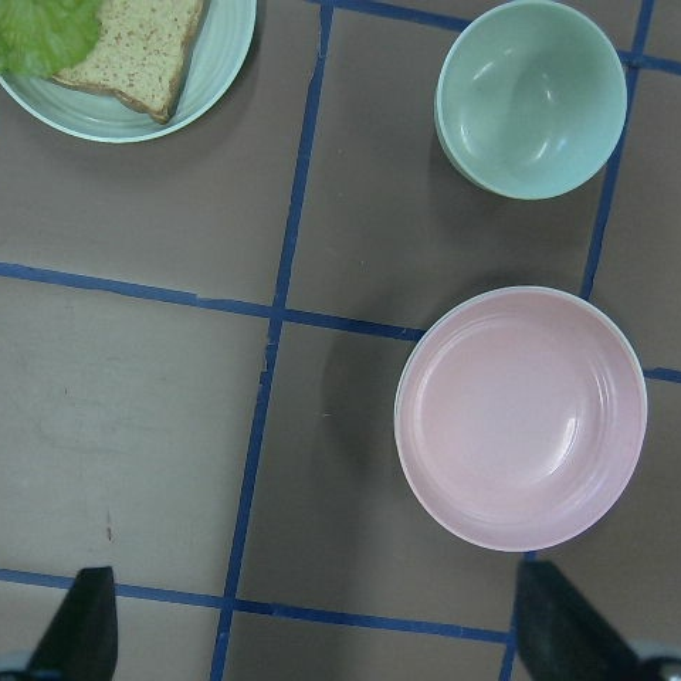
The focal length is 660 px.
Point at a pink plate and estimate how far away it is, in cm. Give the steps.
Location: (522, 397)
Endpoints: (520, 287), (520, 551)
Apparent size = 551 - 287 = 264 px
True size: about 20.7 cm
Depth = focal length * true size / apparent size = 660 * 20.7 / 264 = 51.8 cm
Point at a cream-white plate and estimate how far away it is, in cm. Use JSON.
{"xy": [91, 117], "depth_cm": 48.8}
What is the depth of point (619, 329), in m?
0.535
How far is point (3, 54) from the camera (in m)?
0.455
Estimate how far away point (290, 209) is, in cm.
51.1
